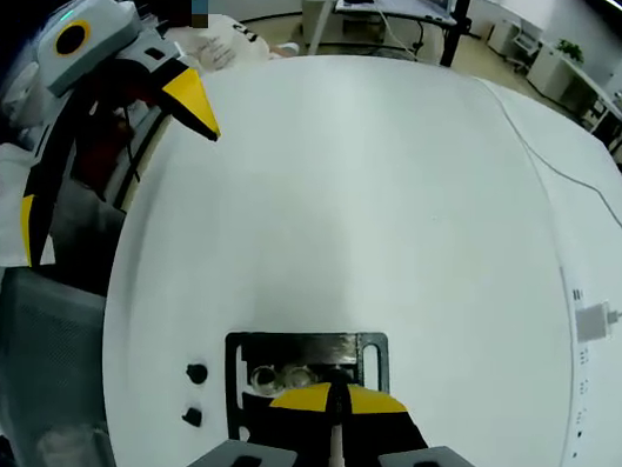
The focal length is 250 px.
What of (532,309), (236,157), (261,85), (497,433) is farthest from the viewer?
(261,85)

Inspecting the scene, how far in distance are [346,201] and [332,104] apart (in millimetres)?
174

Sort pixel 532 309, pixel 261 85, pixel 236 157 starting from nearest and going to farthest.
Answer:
pixel 532 309 → pixel 236 157 → pixel 261 85

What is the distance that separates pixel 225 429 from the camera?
0.519ft

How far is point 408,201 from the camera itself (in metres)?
0.243

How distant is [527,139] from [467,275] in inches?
12.89

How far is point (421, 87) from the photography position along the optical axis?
0.347 meters

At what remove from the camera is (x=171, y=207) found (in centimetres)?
26.5

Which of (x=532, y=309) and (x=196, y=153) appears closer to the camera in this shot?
(x=532, y=309)

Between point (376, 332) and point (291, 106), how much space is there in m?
0.312

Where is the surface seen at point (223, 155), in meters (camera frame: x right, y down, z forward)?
(-0.110, -0.100, 0.293)

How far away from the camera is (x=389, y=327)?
0.190 meters

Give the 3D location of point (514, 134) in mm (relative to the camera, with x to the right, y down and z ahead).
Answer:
(337, -186, 298)

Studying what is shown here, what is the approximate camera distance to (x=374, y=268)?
0.214 m

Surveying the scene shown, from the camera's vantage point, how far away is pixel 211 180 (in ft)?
0.905

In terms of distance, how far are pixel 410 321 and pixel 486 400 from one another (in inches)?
4.48

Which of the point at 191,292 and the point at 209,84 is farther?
the point at 209,84

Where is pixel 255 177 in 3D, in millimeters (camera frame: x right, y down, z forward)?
(-62, -64, 271)

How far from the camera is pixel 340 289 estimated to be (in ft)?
0.683

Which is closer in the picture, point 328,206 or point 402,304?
point 402,304

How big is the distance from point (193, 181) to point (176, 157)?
2.72 inches

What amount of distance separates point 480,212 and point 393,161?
115 mm

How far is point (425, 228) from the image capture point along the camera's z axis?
0.750 ft
